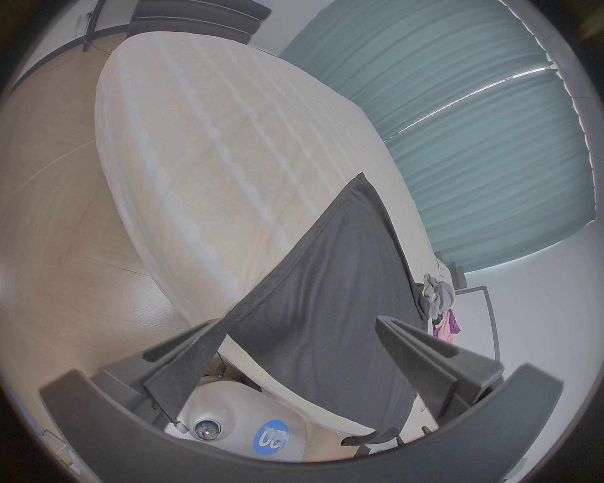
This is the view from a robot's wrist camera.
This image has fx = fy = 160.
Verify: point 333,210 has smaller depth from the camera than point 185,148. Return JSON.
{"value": false}

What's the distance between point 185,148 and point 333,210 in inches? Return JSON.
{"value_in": 8.7}

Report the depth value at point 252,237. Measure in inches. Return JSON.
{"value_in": 6.3}

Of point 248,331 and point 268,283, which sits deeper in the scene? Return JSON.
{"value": "point 268,283"}

